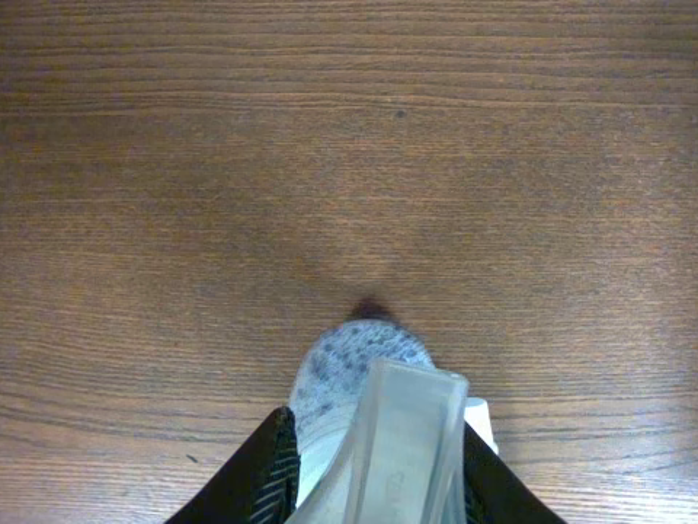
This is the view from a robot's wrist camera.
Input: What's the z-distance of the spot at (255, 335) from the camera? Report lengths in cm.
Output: Roughly 23.3 centimeters
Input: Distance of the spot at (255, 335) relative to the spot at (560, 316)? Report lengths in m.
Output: Roughly 0.146 meters
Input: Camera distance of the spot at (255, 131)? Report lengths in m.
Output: Roughly 0.238 meters
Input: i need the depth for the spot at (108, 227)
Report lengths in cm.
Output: Roughly 24.5 centimeters
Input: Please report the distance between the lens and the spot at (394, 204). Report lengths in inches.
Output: Roughly 9.0 inches
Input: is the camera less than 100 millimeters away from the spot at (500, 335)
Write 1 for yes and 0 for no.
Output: 0
